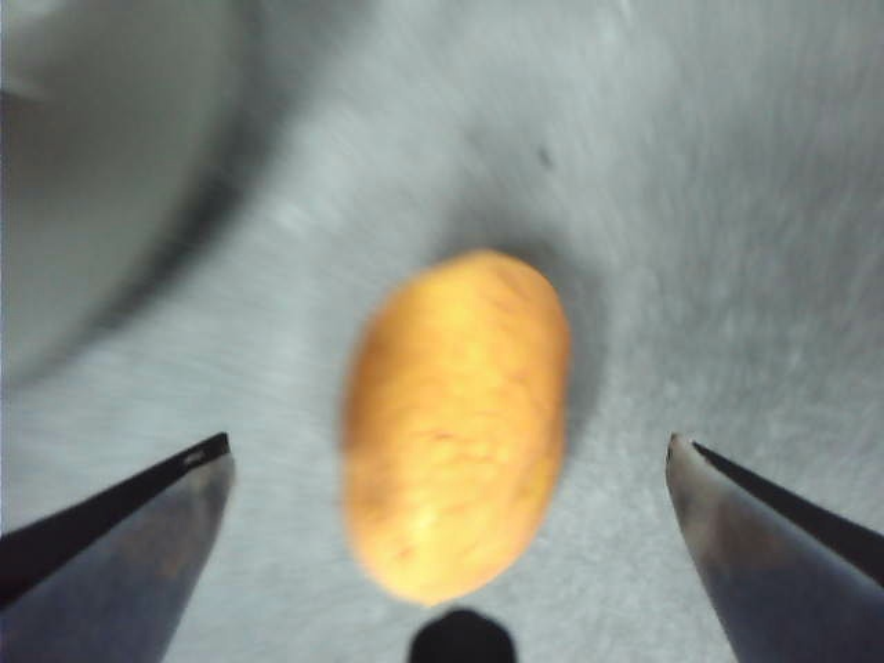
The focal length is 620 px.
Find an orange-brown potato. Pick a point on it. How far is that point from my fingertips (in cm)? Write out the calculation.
Where the fingertips would meet: pixel (452, 449), depth ≈ 13.4 cm
Orange-brown potato: pixel (456, 408), depth ≈ 14.7 cm
Ahead = object depth - fingertip depth = 14.7 - 13.4 = 1.3 cm
Right of the fingertips ≈ 0.1 cm
Down from the fingertips ≈ -0.7 cm
Distance = sqrt(ahead^2 + right^2 + down^2) = sqrt(1.3^2 + 0.1^2 + (-0.7)^2) = 1.5 cm
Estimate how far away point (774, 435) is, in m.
0.19
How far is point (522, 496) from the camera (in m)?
0.15
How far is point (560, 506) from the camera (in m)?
0.20
